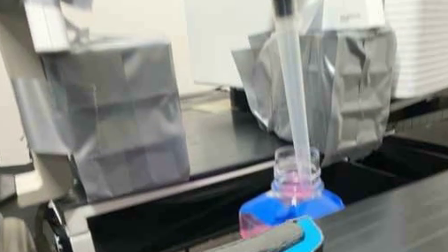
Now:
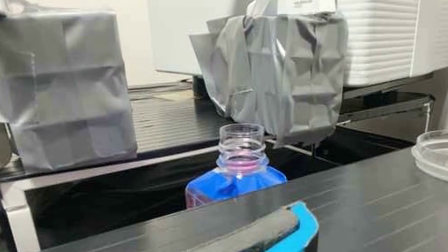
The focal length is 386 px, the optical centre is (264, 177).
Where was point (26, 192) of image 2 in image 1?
[88, 219]
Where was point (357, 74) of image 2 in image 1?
[404, 86]
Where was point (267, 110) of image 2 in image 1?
[314, 127]
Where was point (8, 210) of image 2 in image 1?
[71, 236]
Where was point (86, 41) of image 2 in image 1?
[143, 70]
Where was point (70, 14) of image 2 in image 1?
[127, 45]
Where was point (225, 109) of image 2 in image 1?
[267, 123]
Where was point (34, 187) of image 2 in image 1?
[96, 214]
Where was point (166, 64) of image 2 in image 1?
[204, 77]
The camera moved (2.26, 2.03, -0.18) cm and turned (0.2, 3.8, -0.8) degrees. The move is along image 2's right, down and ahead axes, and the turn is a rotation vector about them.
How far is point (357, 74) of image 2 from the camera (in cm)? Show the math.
In image 1: (404, 86)
Lens distortion: small
Corrected for the turn = (404, 86) rotated by (-0.2, -3.8, 0.8) degrees = (377, 91)
Parallax in x = 377 - 357 = 20 px
Pixels from centre = 377 - 264 = 113 px
Depth = (focal length × move right - pixels from centre × move ahead) / parallax = (386 × 2.26 - 113 × (-0.18)) / 20 = (872.36 - (-20.34)) / 20 = 892.7 / 20 = 44.6 cm
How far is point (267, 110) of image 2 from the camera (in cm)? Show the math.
In image 1: (314, 127)
Lens distortion: small
Corrected for the turn = (314, 127) rotated by (-0.2, -3.8, 0.8) degrees = (289, 129)
Parallax in x = 289 - 267 = 22 px
Pixels from centre = 289 - 264 = 25 px
Depth = (focal length × move right - pixels from centre × move ahead) / parallax = (386 × 2.26 - 25 × (-0.18)) / 22 = (872.36 - (-4.5)) / 22 = 876.86 / 22 = 39.9 cm
